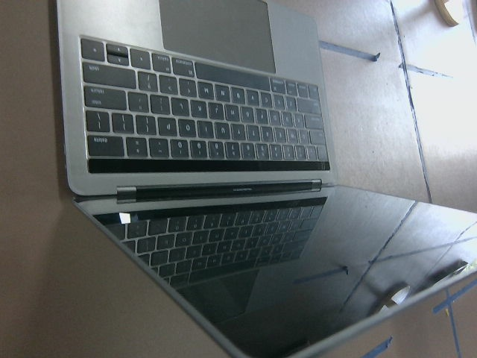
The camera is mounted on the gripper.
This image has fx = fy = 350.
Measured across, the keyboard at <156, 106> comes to four inches.
